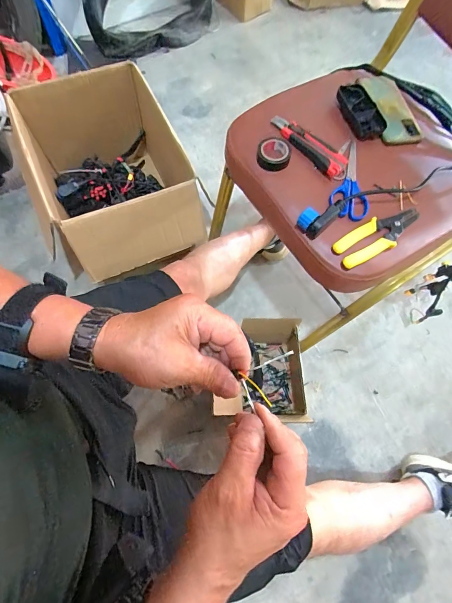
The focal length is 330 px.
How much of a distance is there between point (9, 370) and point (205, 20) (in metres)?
1.54

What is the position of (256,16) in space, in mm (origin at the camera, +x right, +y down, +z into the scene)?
(125, -1159, 1337)

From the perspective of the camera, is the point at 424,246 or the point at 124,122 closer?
the point at 424,246

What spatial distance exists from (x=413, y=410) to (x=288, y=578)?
0.48 meters

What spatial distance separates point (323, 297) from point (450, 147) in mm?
439

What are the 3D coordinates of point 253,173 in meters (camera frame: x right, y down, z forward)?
(0.045, -0.208, 0.537)

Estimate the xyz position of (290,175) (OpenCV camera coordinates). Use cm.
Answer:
(10.4, -20.3, 52.9)

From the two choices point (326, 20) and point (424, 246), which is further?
point (326, 20)

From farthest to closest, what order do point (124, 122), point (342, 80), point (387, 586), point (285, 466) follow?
point (124, 122), point (387, 586), point (342, 80), point (285, 466)

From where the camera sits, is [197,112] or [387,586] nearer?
[387,586]

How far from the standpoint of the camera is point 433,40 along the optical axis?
4.251 ft

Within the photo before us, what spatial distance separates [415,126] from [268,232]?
0.38 m

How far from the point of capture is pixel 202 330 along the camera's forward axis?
0.26m

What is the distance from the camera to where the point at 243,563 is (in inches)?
8.84

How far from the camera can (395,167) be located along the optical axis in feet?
1.86

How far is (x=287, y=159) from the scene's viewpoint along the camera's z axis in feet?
1.74

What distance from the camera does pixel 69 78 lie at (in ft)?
2.54

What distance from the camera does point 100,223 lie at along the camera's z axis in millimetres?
658

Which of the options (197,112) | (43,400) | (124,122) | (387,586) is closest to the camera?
(43,400)

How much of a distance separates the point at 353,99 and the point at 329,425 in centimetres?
70.4

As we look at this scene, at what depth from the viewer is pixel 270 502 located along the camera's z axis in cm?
23.1

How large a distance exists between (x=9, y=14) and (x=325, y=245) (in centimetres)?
123.5

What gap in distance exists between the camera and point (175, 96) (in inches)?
46.50
